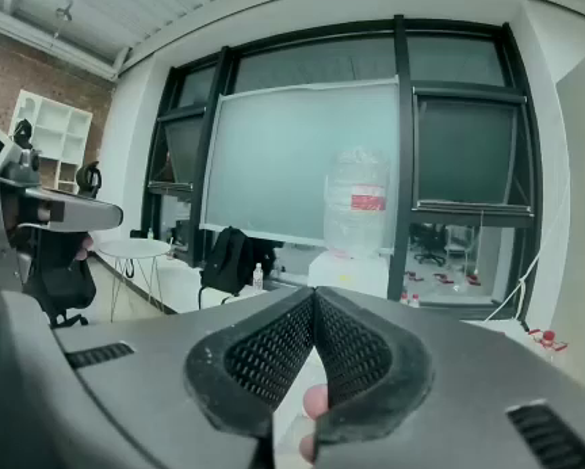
Ranking the surface at <356, 243> and the surface at <327, 31> by distance from the camera, which comes out farther? Answer in JSON.
Answer:
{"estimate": "surface at <327, 31>"}
Where along the depth axis is the surface at <146, 77>, counting from the camera? In m, please. Roughly is fine. Answer in JSON.
Answer:
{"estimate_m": 1.7}
Distance of the surface at <443, 23> from camera < 0.4 metres? Answer in JSON.
Answer:
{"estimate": false}
